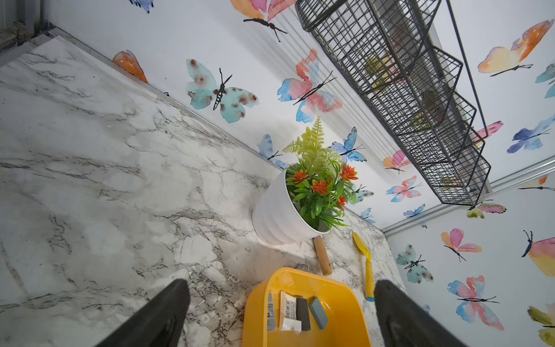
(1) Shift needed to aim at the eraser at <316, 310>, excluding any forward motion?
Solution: 6.9 centimeters right, 28.6 centimeters down.
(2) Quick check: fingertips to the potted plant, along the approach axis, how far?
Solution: 20.6 centimeters.
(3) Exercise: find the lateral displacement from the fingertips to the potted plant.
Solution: 5.7 centimeters right.
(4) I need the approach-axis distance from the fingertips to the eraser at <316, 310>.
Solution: 15.8 centimeters.
